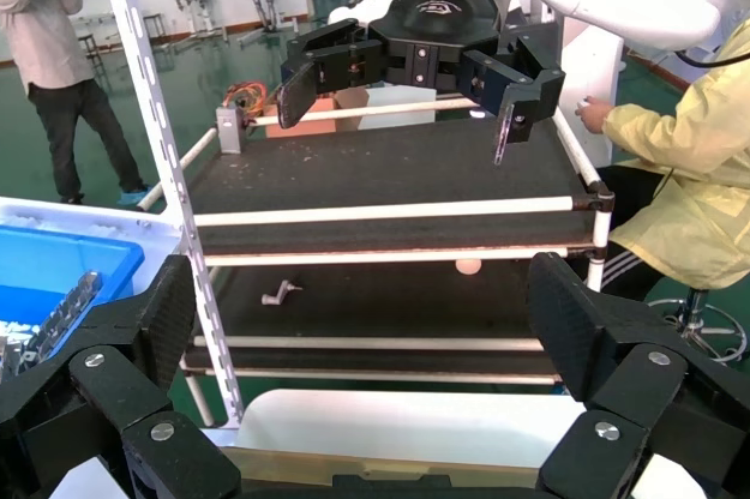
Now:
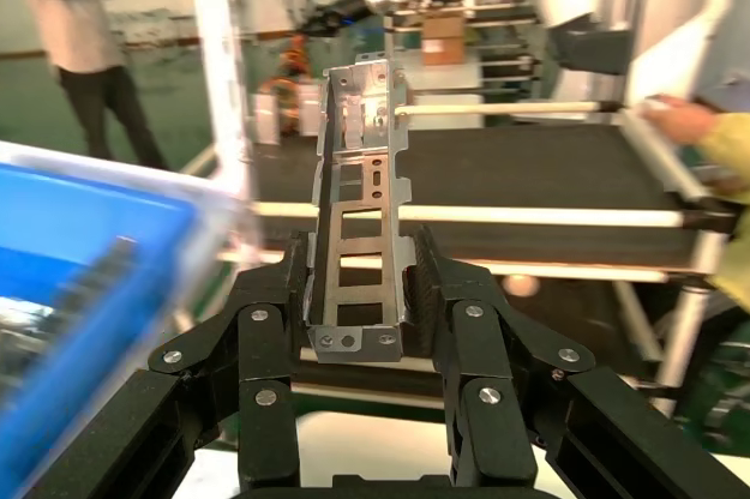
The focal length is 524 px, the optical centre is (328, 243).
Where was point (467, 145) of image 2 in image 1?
[413, 142]
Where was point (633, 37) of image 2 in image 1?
[558, 29]
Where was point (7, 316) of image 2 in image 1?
[8, 336]
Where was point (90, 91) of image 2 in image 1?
[61, 109]
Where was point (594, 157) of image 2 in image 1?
[521, 146]
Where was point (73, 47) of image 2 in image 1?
[43, 64]
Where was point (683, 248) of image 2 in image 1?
[582, 226]
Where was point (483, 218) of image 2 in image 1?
[411, 214]
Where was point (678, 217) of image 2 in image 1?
[571, 202]
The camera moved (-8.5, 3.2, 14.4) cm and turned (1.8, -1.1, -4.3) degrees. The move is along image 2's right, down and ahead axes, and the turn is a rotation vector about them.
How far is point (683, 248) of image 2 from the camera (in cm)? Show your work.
Same point in image 1: (582, 226)
Lens distortion: small
Corrected for the turn = (582, 226) rotated by (-1.8, 1.1, 4.3) degrees = (594, 262)
Parallax in x = 594 - 683 = -89 px
Pixels from centre = 594 - 328 = 266 px
Depth = (focal length * move right - pixels from centre * move ahead) / parallax = (524 * (-8.5) - 266 * 14.4) / (-89) = (-4454 - 3830.4) / (-89) = -8284.4 / (-89) = 93.1 cm
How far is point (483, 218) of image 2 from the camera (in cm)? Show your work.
Same point in image 1: (411, 214)
Lens distortion: small
Corrected for the turn = (411, 214) rotated by (-1.8, 1.1, 4.3) degrees = (423, 237)
Parallax in x = 423 - 483 = -60 px
Pixels from centre = 423 - 328 = 95 px
Depth = (focal length * move right - pixels from centre * move ahead) / parallax = (524 * (-8.5) - 95 * 14.4) / (-60) = (-4454 - 1368) / (-60) = -5822 / (-60) = 97.0 cm
